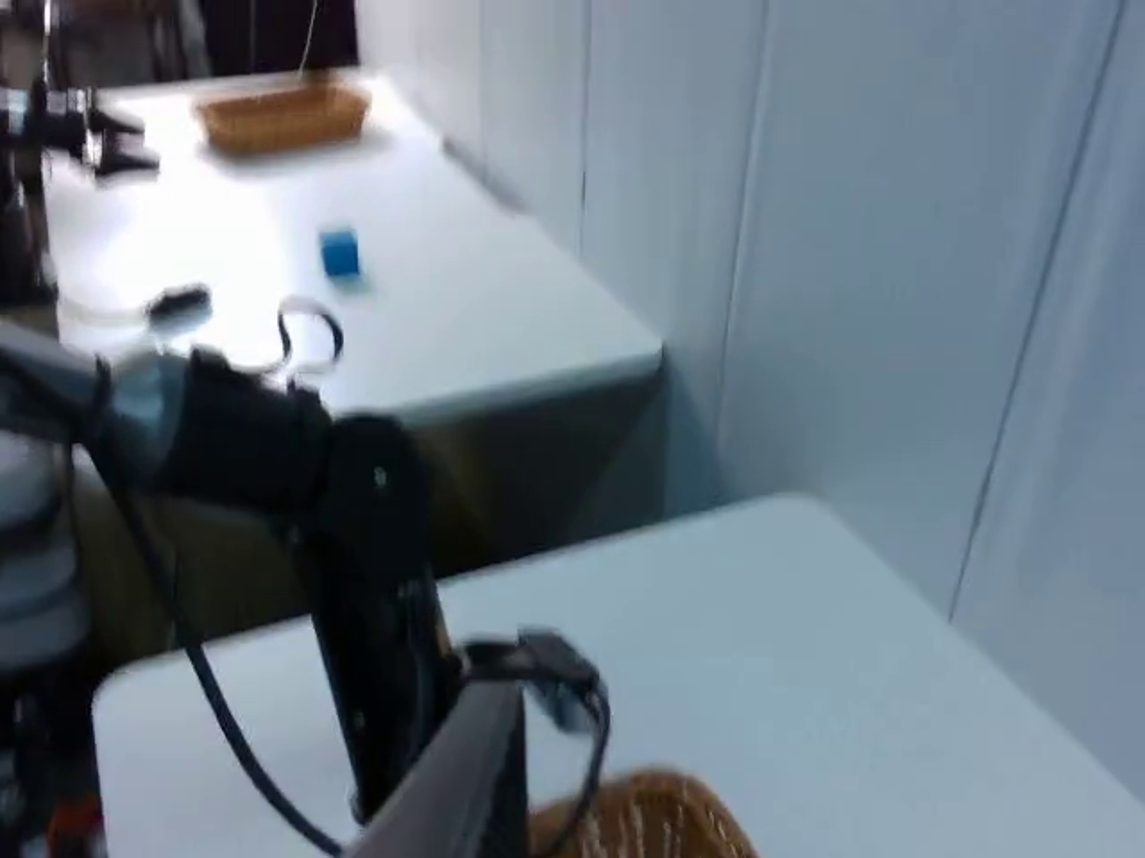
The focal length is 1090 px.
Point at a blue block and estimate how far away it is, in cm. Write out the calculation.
Location: (339, 251)
Edge pixels: (336, 232), (343, 279)
Size in pixels = sqrt((343 - 336)^2 + (279 - 232)^2) = 48 px
True size ≈ 6.6 cm
Distance = focal length * true size / size in pixels = 1090 * 6.6 / 48 = 149.9 cm
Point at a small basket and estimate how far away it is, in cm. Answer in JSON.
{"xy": [283, 115], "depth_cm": 210.2}
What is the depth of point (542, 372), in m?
1.322
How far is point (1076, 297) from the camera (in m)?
0.738
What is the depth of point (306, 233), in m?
1.646
